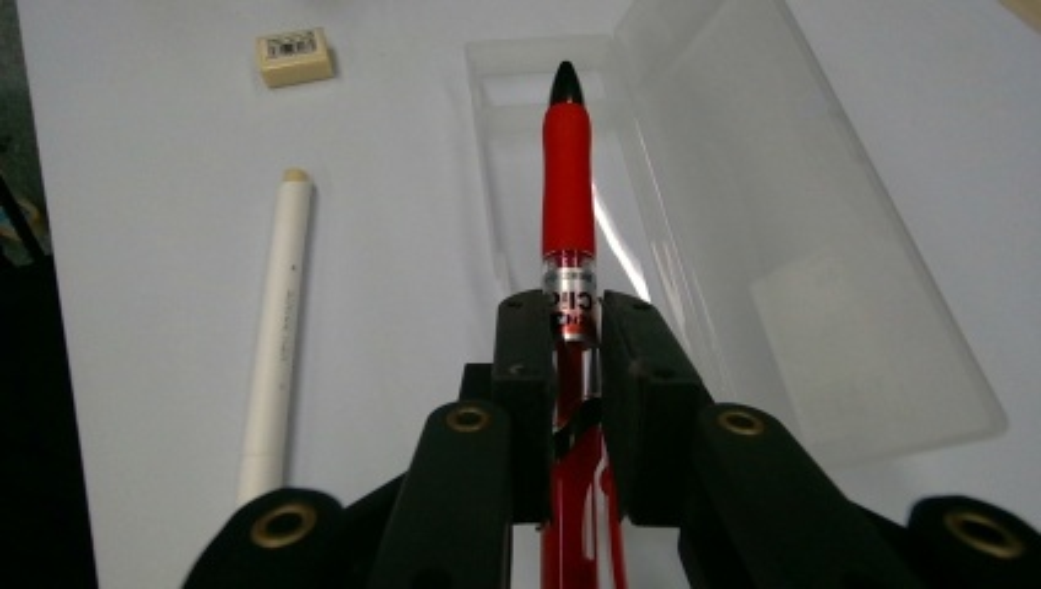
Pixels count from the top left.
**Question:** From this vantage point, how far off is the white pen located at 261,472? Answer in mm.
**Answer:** 175mm

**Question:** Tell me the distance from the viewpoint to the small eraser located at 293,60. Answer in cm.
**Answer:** 25.1cm

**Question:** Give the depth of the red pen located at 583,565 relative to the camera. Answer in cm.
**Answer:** 8.4cm

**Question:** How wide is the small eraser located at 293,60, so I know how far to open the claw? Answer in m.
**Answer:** 0.032m

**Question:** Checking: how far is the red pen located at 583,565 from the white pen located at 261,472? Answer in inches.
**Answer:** 5.2in

